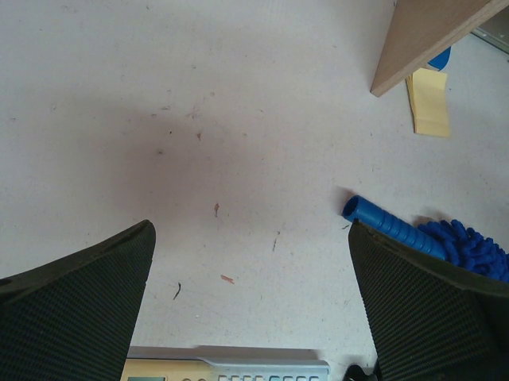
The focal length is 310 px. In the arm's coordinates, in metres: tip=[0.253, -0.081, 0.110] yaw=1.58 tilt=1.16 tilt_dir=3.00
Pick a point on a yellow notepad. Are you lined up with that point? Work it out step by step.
Yellow notepad: at (426, 83)
Going straight down, the gripper lands at: (209, 244)
Offset right in the image ~ 0.235 m
Offset up in the image ~ 0.183 m
Image right, in the arm's axes = (cos(yaw), sin(yaw)) = (cos(1.58), sin(1.58)) = (-0.009, 1.000)
Image up, in the arm's axes = (-sin(yaw), cos(yaw)) = (-1.000, -0.009)
Move = offset right * image right + offset up * image up = 0.235 * (-0.009, 1.000) + 0.183 * (-1.000, -0.009) = (-0.185, 0.233) m
New position = tip + move = (0.253, -0.081) + (-0.185, 0.233) = (0.068, 0.152) m
Distance to move = sqrt((-0.185)**2 + 0.233**2) = 0.298 m
Lined up (within 0.02 m)? 0.298 >= 0.02, so no
